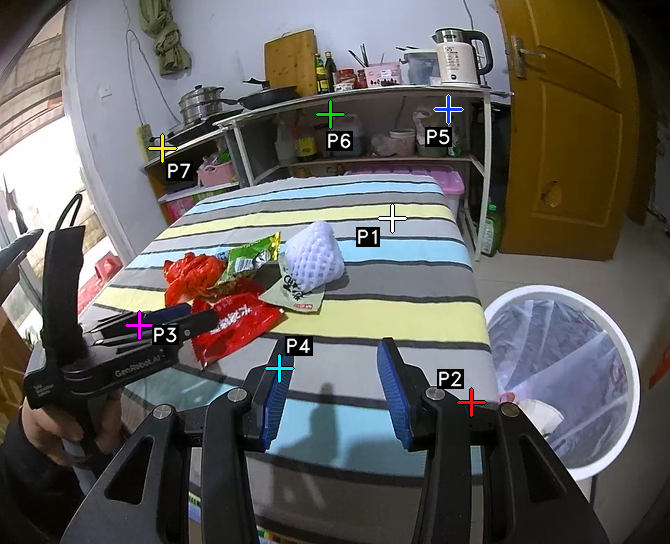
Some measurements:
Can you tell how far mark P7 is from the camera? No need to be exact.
114 cm
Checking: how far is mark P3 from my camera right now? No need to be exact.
18 cm
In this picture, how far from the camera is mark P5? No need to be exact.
93 cm
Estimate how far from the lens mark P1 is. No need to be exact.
35 cm
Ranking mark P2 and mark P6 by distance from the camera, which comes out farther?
mark P6
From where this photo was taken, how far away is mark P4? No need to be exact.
9 cm
